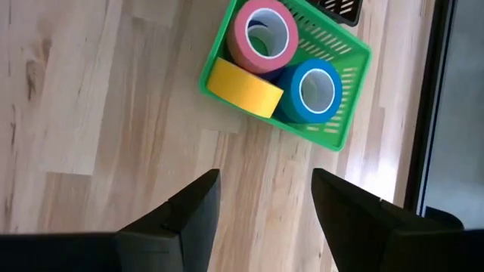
Q1. With col = 1 - int(2 * x / width), which index would the green basket at (328, 44) get, column 1 or column 0? Format: JSON
A1. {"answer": "column 0"}

Q2. If this picture were rotated 90 degrees clockwise, which of the yellow tape roll at (244, 90) or the pink roll at (266, 11) would be further left? Format: JSON
A2. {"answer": "the yellow tape roll"}

